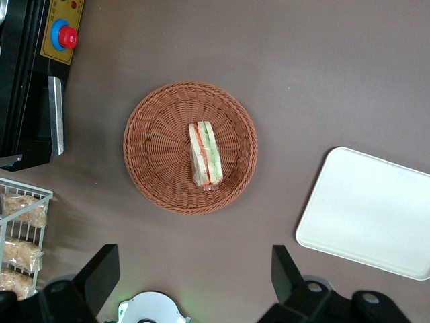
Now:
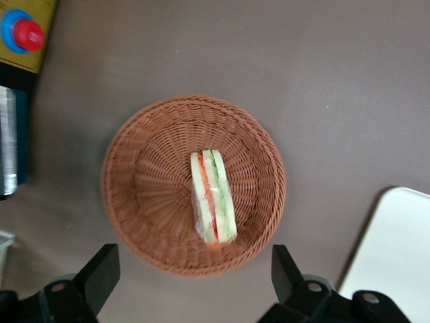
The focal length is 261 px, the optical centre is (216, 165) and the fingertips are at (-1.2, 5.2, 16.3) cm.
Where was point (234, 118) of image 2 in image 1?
[220, 98]
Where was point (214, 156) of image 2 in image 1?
[206, 125]
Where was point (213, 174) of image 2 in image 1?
[206, 138]
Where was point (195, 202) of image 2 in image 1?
[193, 160]
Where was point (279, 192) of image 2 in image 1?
[252, 151]
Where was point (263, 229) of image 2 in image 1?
[242, 178]
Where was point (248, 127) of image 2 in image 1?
[230, 104]
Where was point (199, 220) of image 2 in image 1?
[196, 172]
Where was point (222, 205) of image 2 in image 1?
[212, 159]
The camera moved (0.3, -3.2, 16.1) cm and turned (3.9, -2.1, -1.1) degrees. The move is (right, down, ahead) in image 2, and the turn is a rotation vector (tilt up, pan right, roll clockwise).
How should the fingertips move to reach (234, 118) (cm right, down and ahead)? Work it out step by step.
Same point in image 1: (220, 98)
Lens distortion: small
Without the rotation = (220, 98) rotated by (-3.9, 2.1, 1.1) degrees = (231, 117)
Shift in x = 231 - 234 = -3 px, too small to triangulate
Depth ≈ 39.6 cm
Right of the camera ≈ 2.6 cm
Down from the camera ≈ -7.0 cm
Offset = (right, down, depth) - fingertips = (2.6, -7.0, 39.6) - (-1.2, 5.2, 16.3) = (3.8, -12.2, 23.3) cm
Would closing now pinch that exact spot? no
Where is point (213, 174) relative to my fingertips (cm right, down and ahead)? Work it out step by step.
Same point in image 1: (206, 138)
Lens distortion: small
Without the rotation = (206, 138) rotated by (-3.9, 2.1, 1.1) degrees = (216, 156)
Shift in y = 156 - 174 = -18 px
Pixels from centre = 156 - 165 = -9 px
Depth = (focal length · move down - pixels from centre · move ahead) / shift = (261 · (-3.2) - (-9) · 16.1) / (-18) = (-835.2 - (-144.9)) / (-18) = -690.3 / (-18) = 38.3 cm
Right of the camera = (x - centre x) · depth / focal length = (213 - 216) · 38.3 / 261 = -0.4 cm
Down from the camera = (y - centre y) · depth / focal length = (174 - 165) · 38.3 / 261 = 1.3 cm
Offset = (right, down, depth) - fingertips = (-0.4, 1.3, 38.3) - (-1.2, 5.2, 16.3) = (0.8, -3.9, 22.0) cm
Would closing now pinch that exact spot? no
